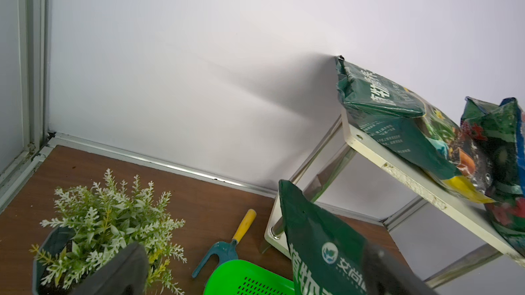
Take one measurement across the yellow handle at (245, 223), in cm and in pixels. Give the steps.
Actual size ~ 8.1 cm
Edges: (236, 240), (254, 210)
Size in the image = sqrt((254 - 236)**2 + (240 - 210)**2) = 35 px
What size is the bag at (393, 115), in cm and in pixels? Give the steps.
Actual size ~ 28.0 cm
Edges: (338, 78), (491, 182)
Size in the image = sqrt((491 - 338)**2 + (182 - 78)**2) = 185 px
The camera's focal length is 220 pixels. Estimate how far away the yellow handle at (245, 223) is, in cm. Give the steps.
Distance = focal length * actual size / size in the image = 220 * 8.1 / 35 = 50.9 cm
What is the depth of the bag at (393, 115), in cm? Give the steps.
Distance = focal length * actual size / size in the image = 220 * 28.0 / 185 = 33.3 cm
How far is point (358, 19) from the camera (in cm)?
45.7
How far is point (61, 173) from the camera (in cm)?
45.8
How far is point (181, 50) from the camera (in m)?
0.45
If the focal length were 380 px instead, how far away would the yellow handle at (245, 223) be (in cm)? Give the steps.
Distance = focal length * actual size / size in the image = 380 * 8.1 / 35 = 87.9 cm
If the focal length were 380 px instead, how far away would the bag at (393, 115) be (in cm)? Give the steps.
Distance = focal length * actual size / size in the image = 380 * 28.0 / 185 = 57.5 cm
